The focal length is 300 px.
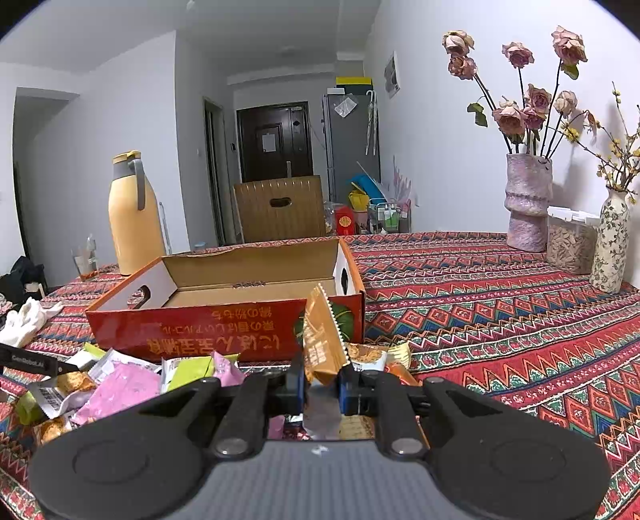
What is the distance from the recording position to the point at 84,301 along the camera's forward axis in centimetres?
50.3

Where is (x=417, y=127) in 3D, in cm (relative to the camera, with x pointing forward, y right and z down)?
(167.1, 63.1, -105.4)

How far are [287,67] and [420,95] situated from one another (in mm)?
3387

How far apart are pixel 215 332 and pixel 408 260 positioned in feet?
1.41

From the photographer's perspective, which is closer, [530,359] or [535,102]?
[530,359]

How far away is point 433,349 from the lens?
0.987 feet

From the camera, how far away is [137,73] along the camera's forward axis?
2043mm

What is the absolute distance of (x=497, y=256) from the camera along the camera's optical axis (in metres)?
0.58

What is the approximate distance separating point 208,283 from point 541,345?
0.52m

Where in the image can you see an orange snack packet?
[320, 343]

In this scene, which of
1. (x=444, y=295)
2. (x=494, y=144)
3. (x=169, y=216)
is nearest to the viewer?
(x=444, y=295)

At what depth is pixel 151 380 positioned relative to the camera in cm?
24.0

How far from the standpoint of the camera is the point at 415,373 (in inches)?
10.49

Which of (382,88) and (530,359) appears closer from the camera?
(530,359)

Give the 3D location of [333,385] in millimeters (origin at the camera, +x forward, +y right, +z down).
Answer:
(110, 5, 37)

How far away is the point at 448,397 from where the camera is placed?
7.6 cm

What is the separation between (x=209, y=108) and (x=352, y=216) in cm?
281.0

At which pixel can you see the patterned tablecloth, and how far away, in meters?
(499, 320), 0.336 meters

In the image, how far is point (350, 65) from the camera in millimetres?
3080
